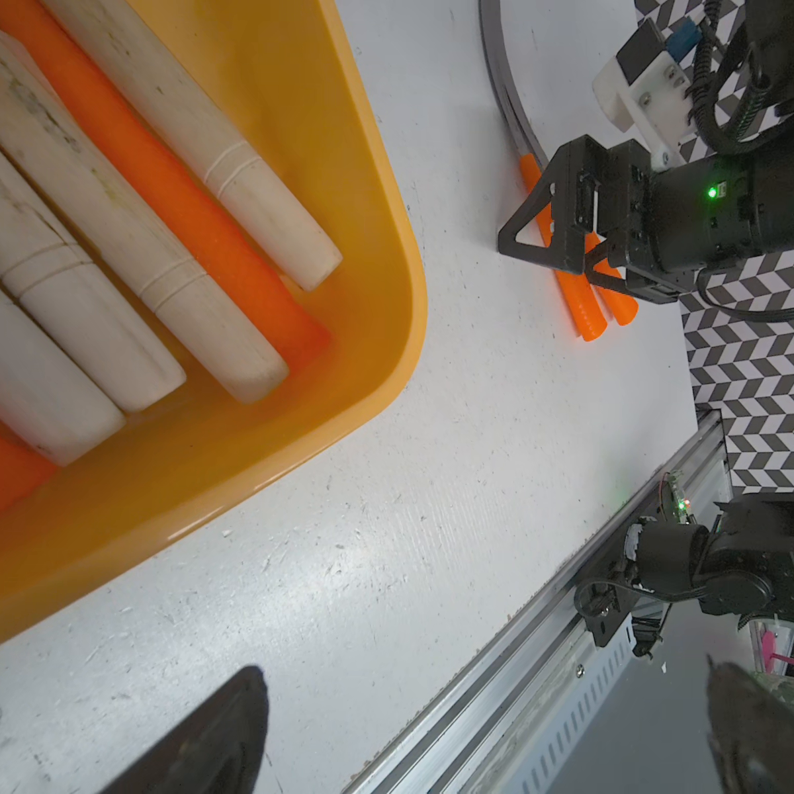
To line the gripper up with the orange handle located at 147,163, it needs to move 4.2 in to the left.
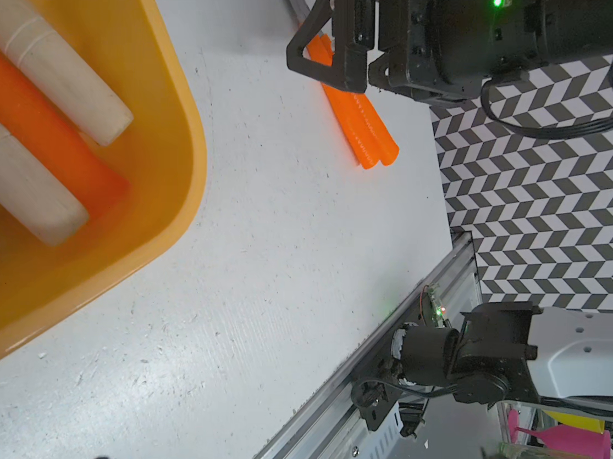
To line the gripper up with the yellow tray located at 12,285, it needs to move 4.4 in to the left.
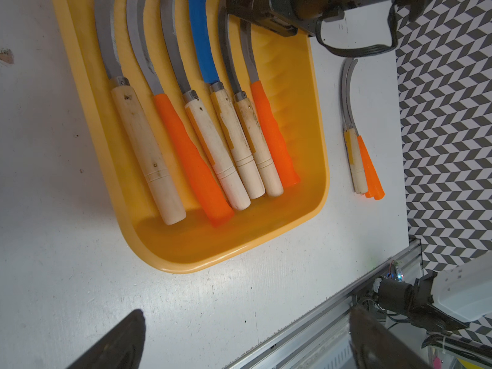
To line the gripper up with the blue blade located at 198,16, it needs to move 1.5 in to the left.
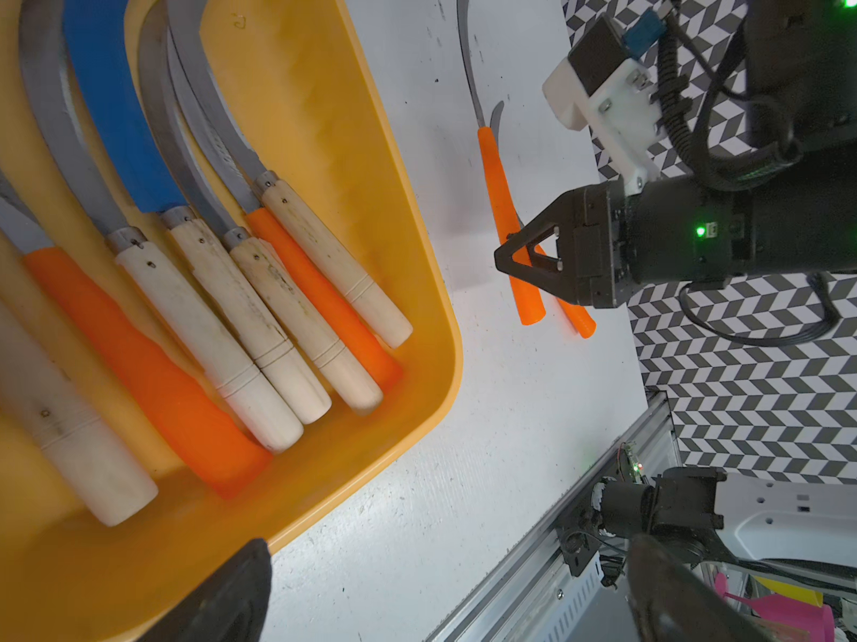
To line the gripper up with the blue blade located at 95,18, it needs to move 6.7 in to the left.
